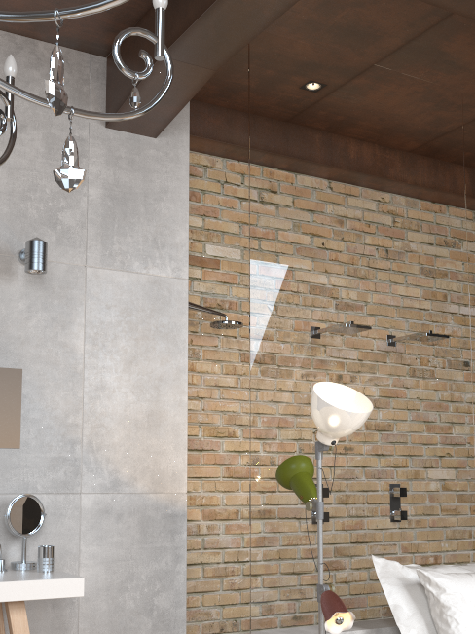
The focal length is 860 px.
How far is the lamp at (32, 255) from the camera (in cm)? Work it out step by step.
Endpoints: (34, 237), (34, 274)
Real span ≈ 17.2 cm
Span in pixels = 274 - 237 = 37 px
Distance from the camera = focal length * real span / span in pixels = 860 * 17.2 / 37 = 399.8 cm
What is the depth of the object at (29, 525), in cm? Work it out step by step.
Endpoints: (38, 498), (12, 565)
Real span ≈ 32.8 cm
Span in pixels = sqrt((38 - 12)^2 + (565 - 498)^2) = 72 px
Distance from the camera = focal length * real span / span in pixels = 860 * 32.8 / 72 = 391.8 cm
